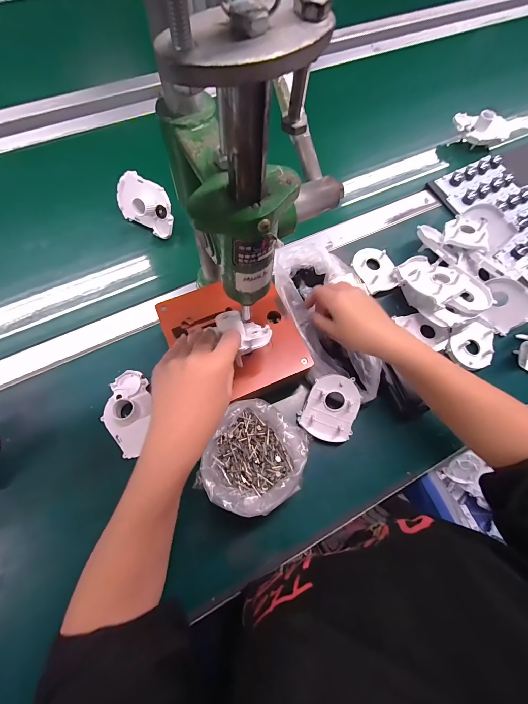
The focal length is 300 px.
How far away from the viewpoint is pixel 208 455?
0.31 meters

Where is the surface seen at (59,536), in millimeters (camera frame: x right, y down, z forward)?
(-257, 231, 377)

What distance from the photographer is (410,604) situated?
0.21 m

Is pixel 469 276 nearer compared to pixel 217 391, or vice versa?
pixel 217 391

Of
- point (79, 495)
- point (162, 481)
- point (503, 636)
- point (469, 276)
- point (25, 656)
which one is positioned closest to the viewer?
point (503, 636)

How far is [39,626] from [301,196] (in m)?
0.51

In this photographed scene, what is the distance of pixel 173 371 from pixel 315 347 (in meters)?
0.21

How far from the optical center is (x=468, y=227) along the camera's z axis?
1.619ft

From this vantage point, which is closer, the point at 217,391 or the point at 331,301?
the point at 217,391

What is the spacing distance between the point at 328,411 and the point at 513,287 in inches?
13.09

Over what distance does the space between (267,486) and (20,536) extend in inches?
11.89

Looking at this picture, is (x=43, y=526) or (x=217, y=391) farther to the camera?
(x=43, y=526)

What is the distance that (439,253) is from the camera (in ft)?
1.52

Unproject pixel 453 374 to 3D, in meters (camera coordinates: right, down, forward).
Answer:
(0.204, 0.024, 0.324)

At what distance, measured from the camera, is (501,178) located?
54.4cm

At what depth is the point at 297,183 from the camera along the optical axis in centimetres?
19.3

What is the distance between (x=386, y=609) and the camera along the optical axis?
0.21 meters

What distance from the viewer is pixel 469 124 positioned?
57.8cm

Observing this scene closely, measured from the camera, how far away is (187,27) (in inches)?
4.17

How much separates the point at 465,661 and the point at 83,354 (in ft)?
1.75

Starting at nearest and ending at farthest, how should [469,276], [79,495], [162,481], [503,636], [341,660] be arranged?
[503,636]
[341,660]
[162,481]
[79,495]
[469,276]

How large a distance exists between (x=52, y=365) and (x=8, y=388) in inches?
2.23

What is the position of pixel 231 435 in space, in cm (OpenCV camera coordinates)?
(-3.6, 9.1, 32.7)
